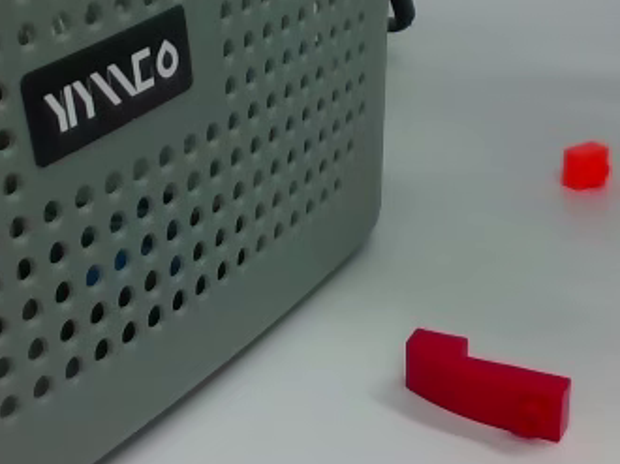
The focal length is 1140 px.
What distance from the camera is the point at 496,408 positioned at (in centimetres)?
31.7

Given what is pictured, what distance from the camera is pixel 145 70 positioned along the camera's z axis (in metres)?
0.28

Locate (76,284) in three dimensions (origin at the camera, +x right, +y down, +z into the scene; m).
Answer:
(-0.055, 0.012, 0.268)

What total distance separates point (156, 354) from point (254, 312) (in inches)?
1.93

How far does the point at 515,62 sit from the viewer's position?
64.7 cm

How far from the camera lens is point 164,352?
305mm

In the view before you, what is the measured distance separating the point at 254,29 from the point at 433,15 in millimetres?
460

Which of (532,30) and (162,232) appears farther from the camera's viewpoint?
(532,30)

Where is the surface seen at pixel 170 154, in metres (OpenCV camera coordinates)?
(-0.036, -0.020, 0.290)

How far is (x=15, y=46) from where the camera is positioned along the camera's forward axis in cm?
23.8

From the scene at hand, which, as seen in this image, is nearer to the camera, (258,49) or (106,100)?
(106,100)

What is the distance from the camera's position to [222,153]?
0.31 m

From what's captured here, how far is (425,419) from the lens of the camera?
1.064 feet

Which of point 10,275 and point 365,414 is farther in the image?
point 365,414

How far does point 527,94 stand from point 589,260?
0.639ft

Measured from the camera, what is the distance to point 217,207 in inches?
12.42

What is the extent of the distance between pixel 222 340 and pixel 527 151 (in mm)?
233

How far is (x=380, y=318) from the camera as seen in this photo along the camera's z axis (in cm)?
37.9

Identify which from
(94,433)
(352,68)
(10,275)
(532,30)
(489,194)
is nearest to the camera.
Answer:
(10,275)

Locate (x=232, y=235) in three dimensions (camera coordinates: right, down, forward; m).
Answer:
(-0.022, 0.001, 0.321)

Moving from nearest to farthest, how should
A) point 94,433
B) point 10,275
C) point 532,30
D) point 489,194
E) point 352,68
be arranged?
point 10,275 → point 94,433 → point 352,68 → point 489,194 → point 532,30

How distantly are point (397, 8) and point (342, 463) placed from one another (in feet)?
1.22

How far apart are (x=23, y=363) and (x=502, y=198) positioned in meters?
0.26
